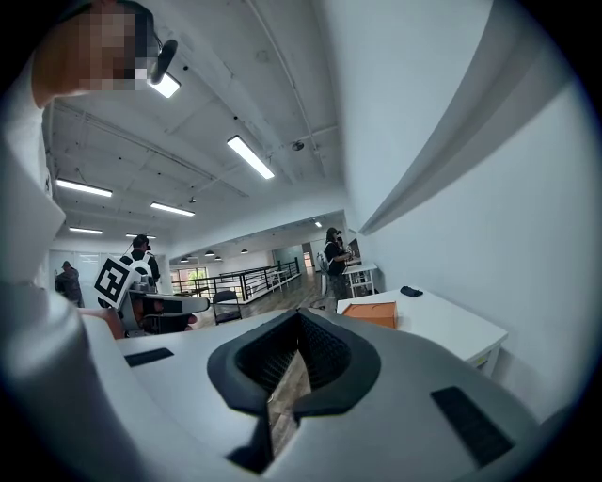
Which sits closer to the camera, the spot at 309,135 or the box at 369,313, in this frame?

box at 369,313

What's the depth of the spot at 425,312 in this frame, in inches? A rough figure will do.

20

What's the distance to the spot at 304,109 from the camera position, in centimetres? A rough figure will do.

162

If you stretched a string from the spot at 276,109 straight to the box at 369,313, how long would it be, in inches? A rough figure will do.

105

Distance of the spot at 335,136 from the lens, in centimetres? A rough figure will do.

221

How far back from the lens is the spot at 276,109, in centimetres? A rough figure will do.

171

